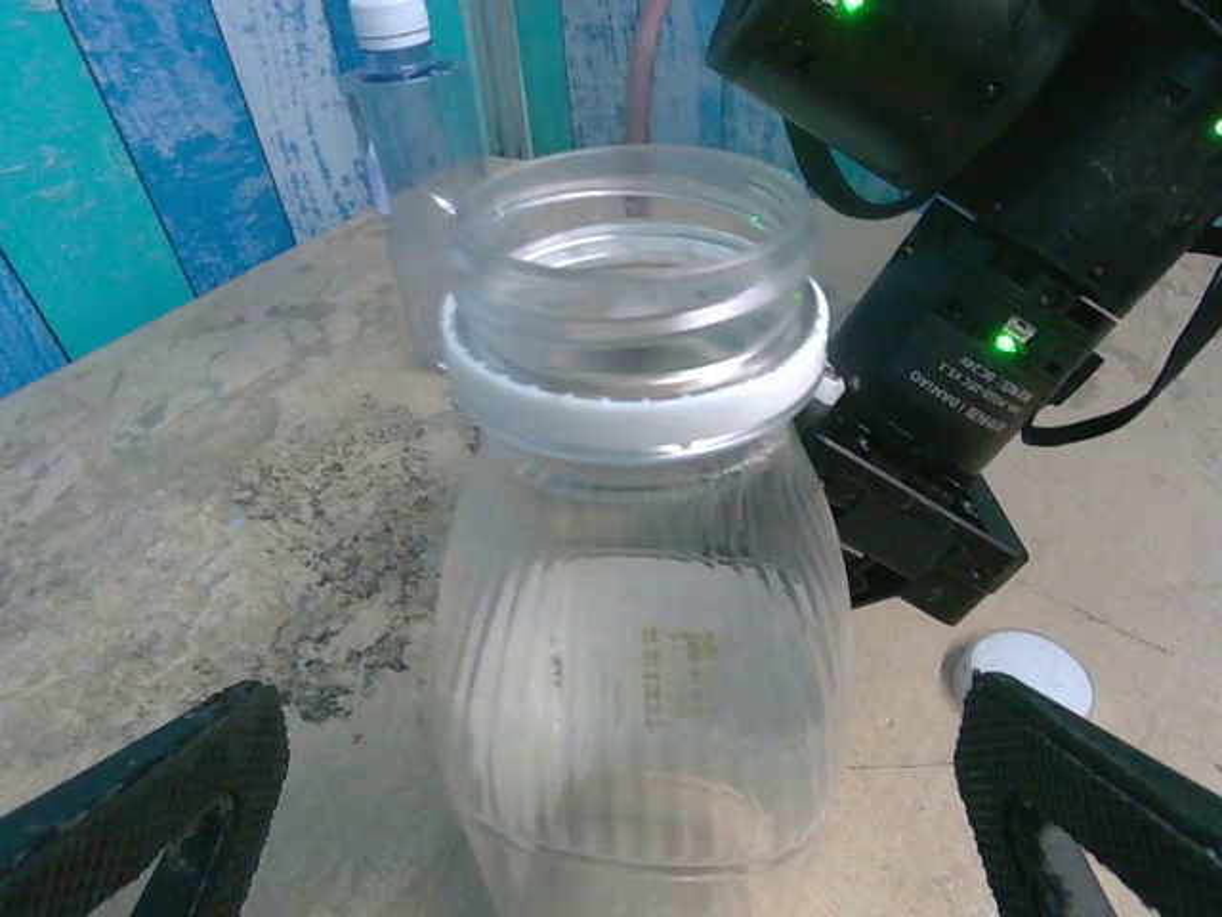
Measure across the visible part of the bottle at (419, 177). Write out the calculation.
True span ≈ 5.4 cm
Endpoints: (374, 189), (483, 161)
Span in the image = sqrt((483 - 374)^2 + (189 - 161)^2) = 113 px
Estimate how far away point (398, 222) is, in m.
0.36
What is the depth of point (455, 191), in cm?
35.8
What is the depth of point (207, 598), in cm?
30.0
